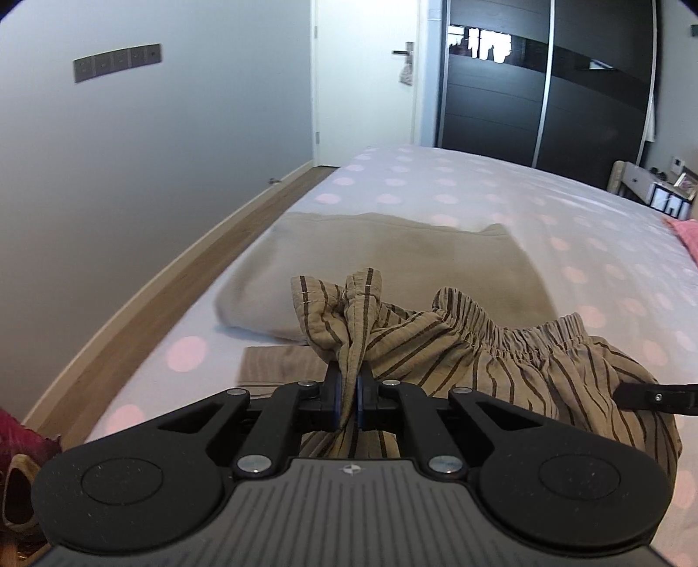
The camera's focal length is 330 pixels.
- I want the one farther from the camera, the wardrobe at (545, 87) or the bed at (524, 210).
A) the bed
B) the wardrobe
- B)
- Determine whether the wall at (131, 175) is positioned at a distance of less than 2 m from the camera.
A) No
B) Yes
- B)
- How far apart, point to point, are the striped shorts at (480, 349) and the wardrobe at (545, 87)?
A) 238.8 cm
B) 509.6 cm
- A)
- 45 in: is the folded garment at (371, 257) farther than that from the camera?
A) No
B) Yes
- A)
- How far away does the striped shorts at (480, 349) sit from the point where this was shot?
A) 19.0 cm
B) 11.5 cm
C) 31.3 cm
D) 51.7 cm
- A)
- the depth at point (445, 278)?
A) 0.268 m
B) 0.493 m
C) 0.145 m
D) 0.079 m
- B)
